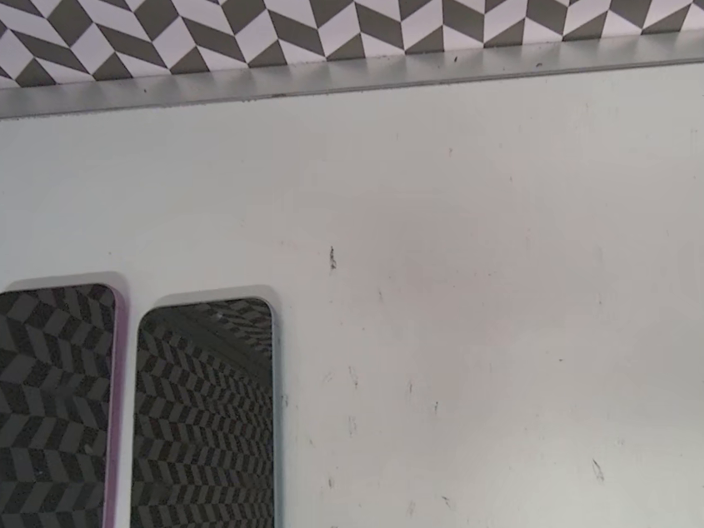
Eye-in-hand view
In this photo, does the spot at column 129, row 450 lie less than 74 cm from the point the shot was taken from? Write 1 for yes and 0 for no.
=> 1
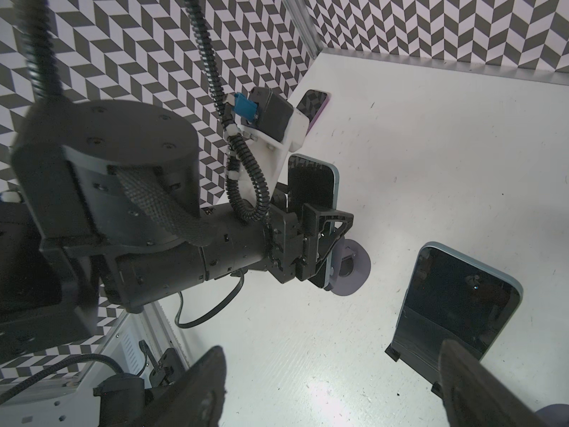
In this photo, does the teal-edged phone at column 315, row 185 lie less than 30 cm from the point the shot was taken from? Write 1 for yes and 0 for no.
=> 1
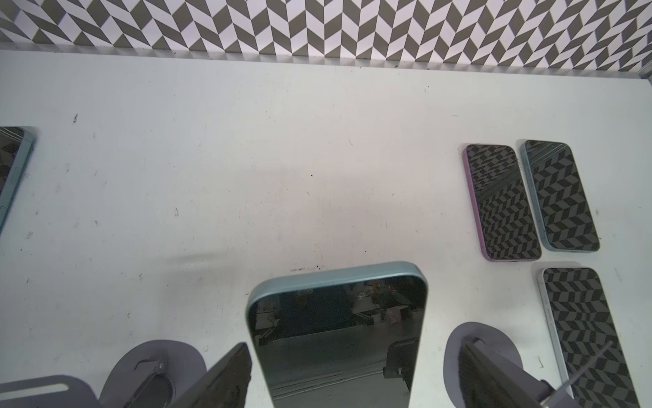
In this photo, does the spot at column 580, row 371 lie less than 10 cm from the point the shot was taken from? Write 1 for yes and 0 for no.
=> 0
